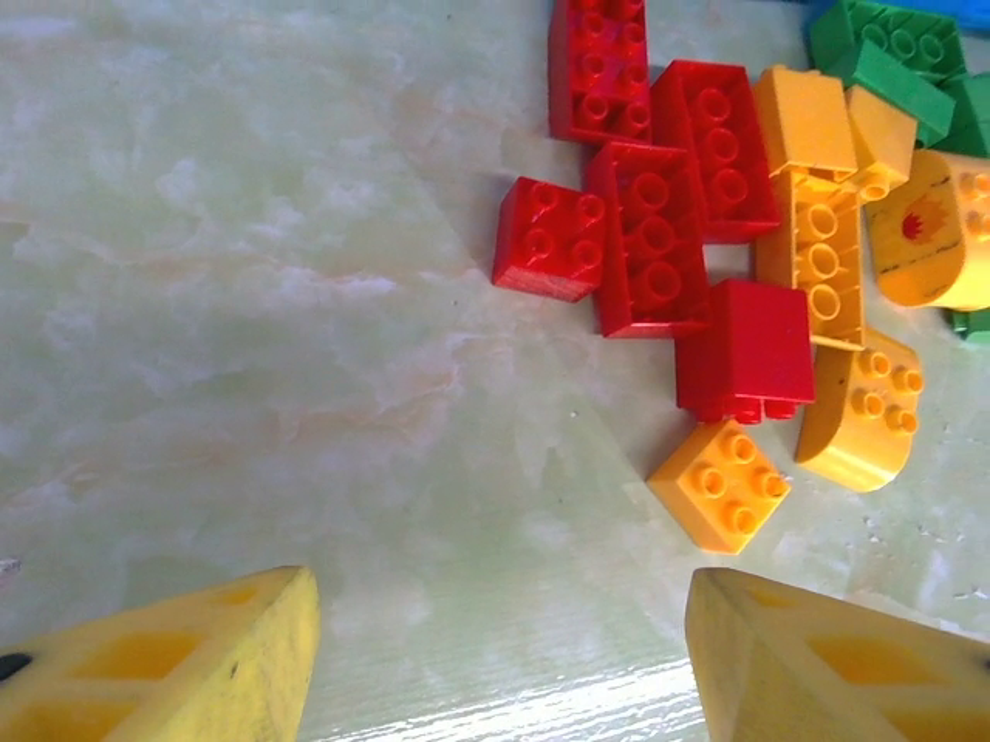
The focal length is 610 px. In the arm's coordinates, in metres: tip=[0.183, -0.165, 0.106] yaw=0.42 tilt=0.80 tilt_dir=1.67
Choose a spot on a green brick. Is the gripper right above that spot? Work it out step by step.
Green brick: pixel (863, 65)
Where the gripper would land: (405, 540)
Error right in the image ≈ 0.161 m
Error up in the image ≈ 0.178 m
Image right, in the arm's axes = (cos(yaw), sin(yaw)) = (cos(0.42), sin(0.42)) = (0.913, 0.408)
Image up, in the arm's axes = (-sin(yaw), cos(yaw)) = (-0.408, 0.913)
Move = error right × image right + error up × image up = 0.161 × (0.913, 0.408) + 0.178 × (-0.408, 0.913) = (0.074, 0.228) m
Target = tip + move = (0.183, -0.165) + (0.074, 0.228) = (0.257, 0.063) m
Distance to move = √(0.074² + 0.228²) = 0.240 m
Lined up (within 0.02 m)? 0.240 ≥ 0.02, so no
